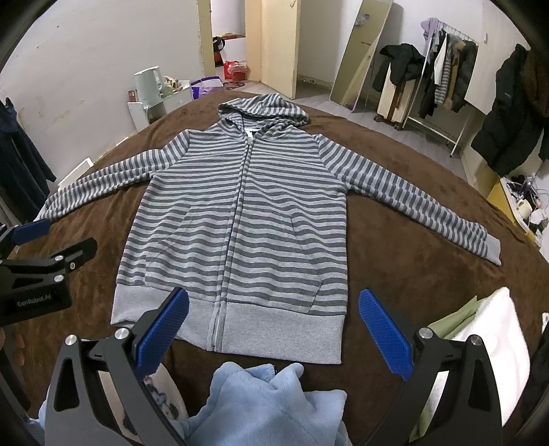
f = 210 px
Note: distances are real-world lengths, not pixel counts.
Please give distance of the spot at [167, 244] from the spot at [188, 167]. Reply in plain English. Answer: Around 20.8 centimetres, point to point.
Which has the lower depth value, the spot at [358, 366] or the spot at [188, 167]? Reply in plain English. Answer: The spot at [358, 366] is the nearer one.
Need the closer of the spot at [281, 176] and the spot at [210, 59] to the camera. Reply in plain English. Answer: The spot at [281, 176] is closer to the camera.
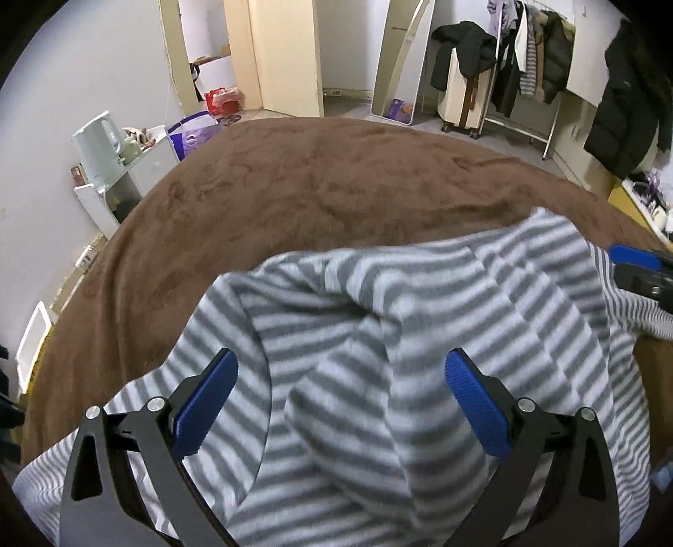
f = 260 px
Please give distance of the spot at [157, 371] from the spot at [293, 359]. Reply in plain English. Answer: Around 11.1 centimetres, point to point.
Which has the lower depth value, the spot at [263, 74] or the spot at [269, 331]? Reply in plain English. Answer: The spot at [269, 331] is the nearer one.
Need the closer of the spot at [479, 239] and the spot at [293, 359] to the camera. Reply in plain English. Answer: The spot at [293, 359] is closer to the camera.
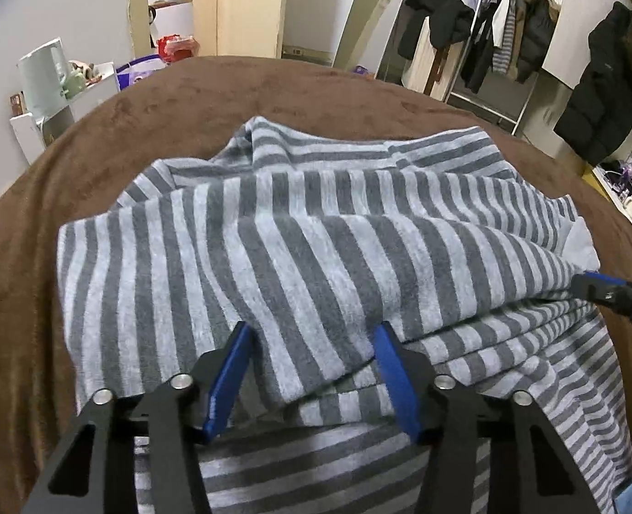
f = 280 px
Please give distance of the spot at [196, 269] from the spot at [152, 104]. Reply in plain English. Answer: Around 27.8 centimetres, point to point.
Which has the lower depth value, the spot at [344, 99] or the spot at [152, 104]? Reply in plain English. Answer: The spot at [152, 104] is the nearer one.
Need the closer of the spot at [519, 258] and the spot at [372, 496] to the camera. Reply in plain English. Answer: The spot at [372, 496] is closer to the camera.
